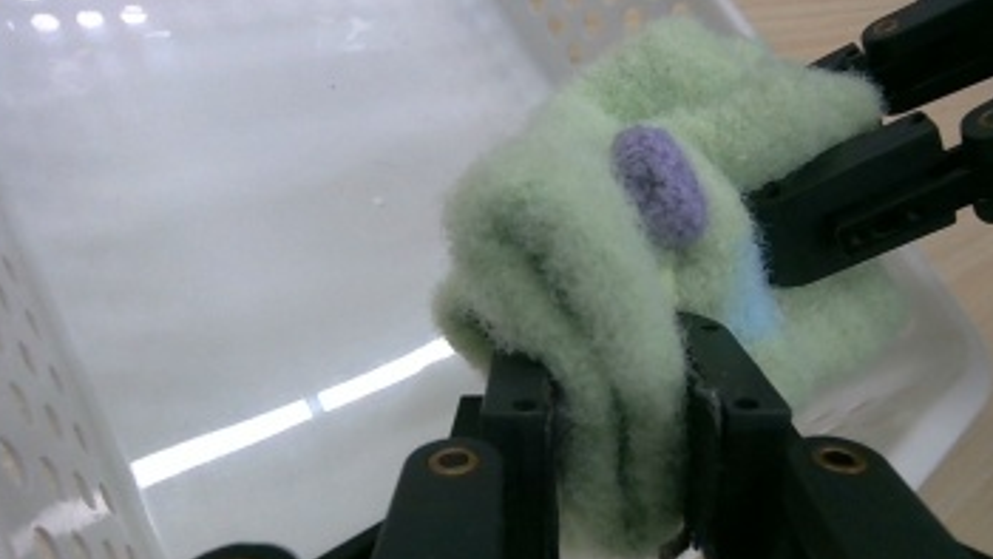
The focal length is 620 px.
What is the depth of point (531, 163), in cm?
7.9
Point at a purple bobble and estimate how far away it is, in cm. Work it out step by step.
Position in the image: (656, 177)
Edges: (631, 129), (692, 241)
Size in the image = √((692 − 631)² + (241 − 129)²) = 128 px
Real size ≈ 1.8 cm
Distance = focal length × real size / size in the image = 620 × 1.8 / 128 = 8.7 cm
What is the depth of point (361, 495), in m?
0.17
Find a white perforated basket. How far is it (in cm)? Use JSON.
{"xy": [225, 126], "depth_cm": 20.2}
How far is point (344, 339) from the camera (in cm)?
18.9
